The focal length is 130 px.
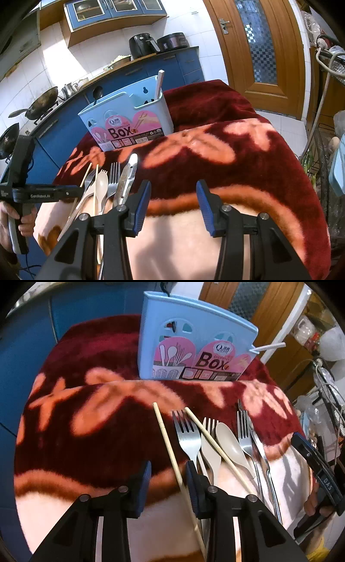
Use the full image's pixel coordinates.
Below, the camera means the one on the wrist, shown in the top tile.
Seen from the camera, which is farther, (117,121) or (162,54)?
(162,54)

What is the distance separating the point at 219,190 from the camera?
0.431 feet

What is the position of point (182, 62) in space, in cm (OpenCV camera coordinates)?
(9.2, -83.2, 105.5)

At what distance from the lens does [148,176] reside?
0.183m

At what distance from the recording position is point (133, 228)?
0.065m

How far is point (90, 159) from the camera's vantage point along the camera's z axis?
28.2 cm

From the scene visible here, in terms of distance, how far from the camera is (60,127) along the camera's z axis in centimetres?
51.7

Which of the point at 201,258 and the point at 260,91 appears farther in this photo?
the point at 260,91

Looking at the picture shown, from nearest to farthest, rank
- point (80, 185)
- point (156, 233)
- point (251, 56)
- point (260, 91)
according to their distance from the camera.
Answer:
1. point (156, 233)
2. point (80, 185)
3. point (251, 56)
4. point (260, 91)

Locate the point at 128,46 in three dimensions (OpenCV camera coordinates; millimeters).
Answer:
(-492, -1134, 1072)

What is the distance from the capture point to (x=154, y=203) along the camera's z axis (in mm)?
146

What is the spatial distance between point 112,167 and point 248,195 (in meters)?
0.196

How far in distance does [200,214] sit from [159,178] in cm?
7.6

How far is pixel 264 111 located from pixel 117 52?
5.537 ft

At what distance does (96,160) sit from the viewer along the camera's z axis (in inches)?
10.63

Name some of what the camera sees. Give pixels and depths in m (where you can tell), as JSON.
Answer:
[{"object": "black spoon", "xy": [97, 94], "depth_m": 0.272}, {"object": "wooden door", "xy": [259, 54], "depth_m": 0.790}, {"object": "wok", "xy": [41, 103]}, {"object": "air fryer", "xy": [142, 45], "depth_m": 0.895}, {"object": "white handle", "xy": [159, 84], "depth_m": 0.186}, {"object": "light blue utensil box", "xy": [129, 120], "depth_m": 0.232}]

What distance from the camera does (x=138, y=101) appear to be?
0.270 meters

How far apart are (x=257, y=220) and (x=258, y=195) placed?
55 mm
